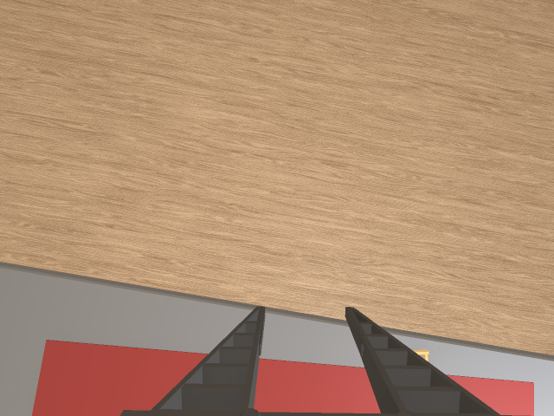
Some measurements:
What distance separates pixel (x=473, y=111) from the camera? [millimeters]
1390 mm

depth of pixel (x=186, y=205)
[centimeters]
125.4 cm

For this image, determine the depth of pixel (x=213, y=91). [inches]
52.0 in

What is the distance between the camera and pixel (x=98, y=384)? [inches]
12.3 in

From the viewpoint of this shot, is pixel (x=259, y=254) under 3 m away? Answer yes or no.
Yes

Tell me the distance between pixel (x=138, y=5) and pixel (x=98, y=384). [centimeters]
144.1 cm

